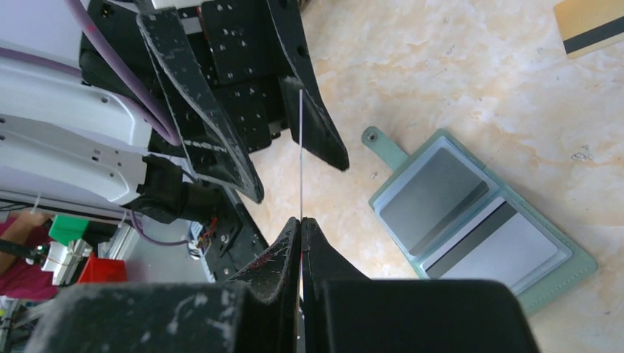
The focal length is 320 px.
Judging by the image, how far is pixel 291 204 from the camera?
428mm

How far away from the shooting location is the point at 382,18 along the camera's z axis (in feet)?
1.300

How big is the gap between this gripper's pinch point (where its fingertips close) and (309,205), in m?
0.254

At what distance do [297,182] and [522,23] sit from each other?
0.964ft

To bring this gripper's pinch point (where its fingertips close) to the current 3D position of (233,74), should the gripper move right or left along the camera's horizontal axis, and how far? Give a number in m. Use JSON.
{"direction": "left", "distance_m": 0.048}

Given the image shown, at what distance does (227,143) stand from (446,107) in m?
0.225

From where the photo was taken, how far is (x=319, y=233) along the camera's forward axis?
0.119 m

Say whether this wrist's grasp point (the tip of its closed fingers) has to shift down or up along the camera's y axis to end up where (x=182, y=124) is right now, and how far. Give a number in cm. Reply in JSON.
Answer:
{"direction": "up", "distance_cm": 5.4}

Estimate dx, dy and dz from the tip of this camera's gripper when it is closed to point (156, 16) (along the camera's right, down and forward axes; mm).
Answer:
(-81, -109, 23)

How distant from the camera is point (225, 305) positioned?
0.106ft

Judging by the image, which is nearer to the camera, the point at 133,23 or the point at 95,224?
the point at 133,23

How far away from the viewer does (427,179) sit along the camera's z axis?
28.3cm

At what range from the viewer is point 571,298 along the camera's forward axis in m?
0.204

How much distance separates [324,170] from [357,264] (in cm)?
12.5

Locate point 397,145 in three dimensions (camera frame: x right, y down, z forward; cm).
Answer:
(8.9, -3.5, 33.1)

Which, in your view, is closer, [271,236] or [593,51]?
[593,51]

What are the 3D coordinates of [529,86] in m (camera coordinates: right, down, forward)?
(0.176, -0.075, 0.255)

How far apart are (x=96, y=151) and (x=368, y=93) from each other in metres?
0.347

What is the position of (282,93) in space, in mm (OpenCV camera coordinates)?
(-20, -58, 215)

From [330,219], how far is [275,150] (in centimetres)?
16.6

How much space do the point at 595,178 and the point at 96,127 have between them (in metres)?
0.412

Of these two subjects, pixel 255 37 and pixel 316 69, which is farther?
pixel 316 69

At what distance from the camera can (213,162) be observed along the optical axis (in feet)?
0.680

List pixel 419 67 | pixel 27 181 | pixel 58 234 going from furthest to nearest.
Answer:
pixel 58 234, pixel 27 181, pixel 419 67

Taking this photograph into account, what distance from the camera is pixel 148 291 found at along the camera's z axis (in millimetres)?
33

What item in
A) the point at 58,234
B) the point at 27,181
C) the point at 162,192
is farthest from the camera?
the point at 58,234

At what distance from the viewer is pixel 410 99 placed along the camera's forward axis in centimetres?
33.4
